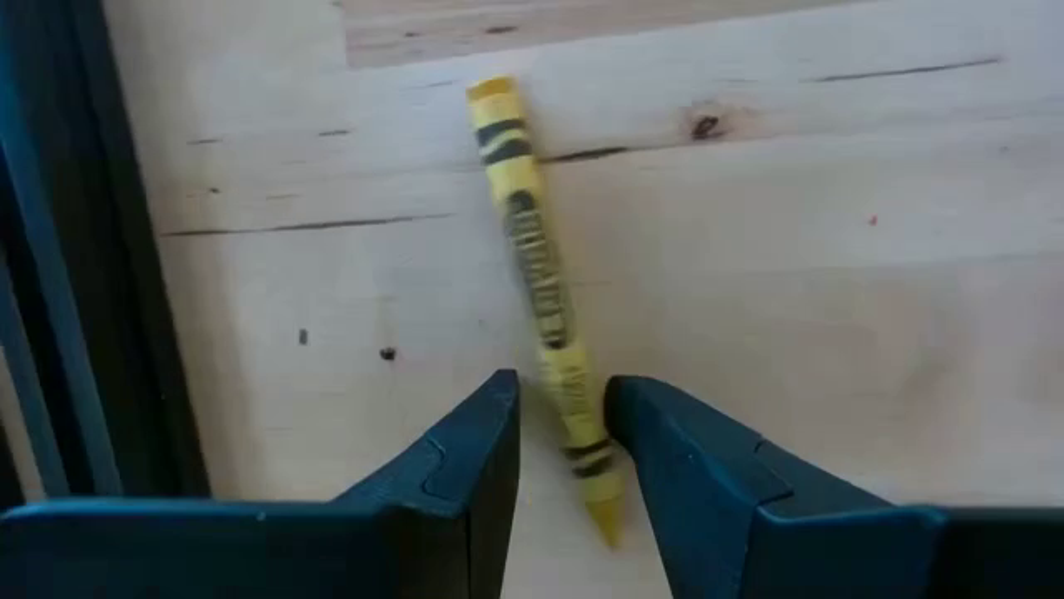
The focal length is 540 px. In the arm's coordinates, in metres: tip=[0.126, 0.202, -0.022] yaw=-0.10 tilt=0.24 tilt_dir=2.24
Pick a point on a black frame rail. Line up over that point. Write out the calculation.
Black frame rail: at (67, 250)
Going straight down, the gripper lands at: (585, 398)
Gap right in the image ≈ -0.094 m
Gap up in the image ≈ 0.031 m
Image right, in the arm's axes = (cos(yaw), sin(yaw)) = (cos(-0.10), sin(-0.10)) = (0.995, -0.100)
Image up, in the arm's axes = (-sin(yaw), cos(yaw)) = (0.100, 0.995)
Move = gap right × image right + gap up × image up = -0.094 × (0.995, -0.100) + 0.031 × (0.100, 0.995) = (-0.090, 0.040) m
Goal = tip + move = (0.126, 0.202) + (-0.090, 0.040) = (0.036, 0.242) m
Distance to move = √((-0.090)² + 0.040²) = 0.098 m
Lined up to begin with (within 0.02 m)? 0.098 ≥ 0.02, so no
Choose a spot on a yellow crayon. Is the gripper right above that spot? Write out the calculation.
Yellow crayon: at (541, 300)
Going straight down, the gripper lands at: (585, 398)
Gap right in the image ≈ -0.006 m
Gap up in the image ≈ 0.022 m
Image right, in the arm's axes = (cos(yaw), sin(yaw)) = (cos(-0.10), sin(-0.10)) = (0.995, -0.100)
Image up, in the arm's axes = (-sin(yaw), cos(yaw)) = (0.100, 0.995)
Move = gap right × image right + gap up × image up = -0.006 × (0.995, -0.100) + 0.022 × (0.100, 0.995) = (-0.004, 0.022) m
Goal = tip + move = (0.126, 0.202) + (-0.004, 0.022) = (0.122, 0.224) m
Distance to move = √((-0.004)² + 0.022²) = 0.022 m
Lined up (within 0.02 m)? 0.022 ≥ 0.02, so no
